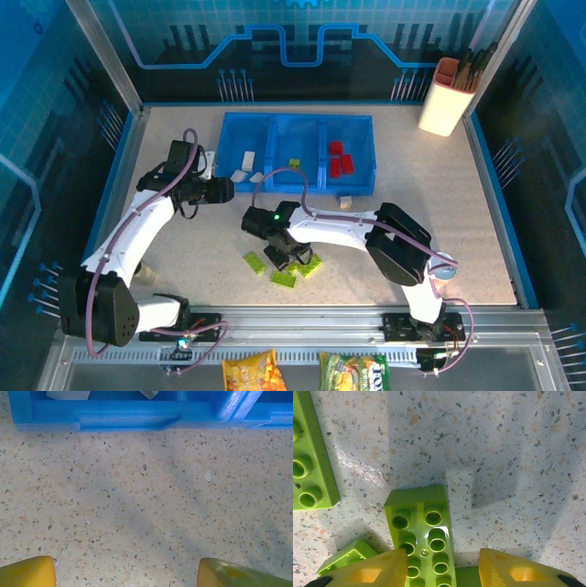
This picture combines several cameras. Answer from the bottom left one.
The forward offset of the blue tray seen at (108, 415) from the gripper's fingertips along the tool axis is 116mm.
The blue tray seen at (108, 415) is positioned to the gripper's left.
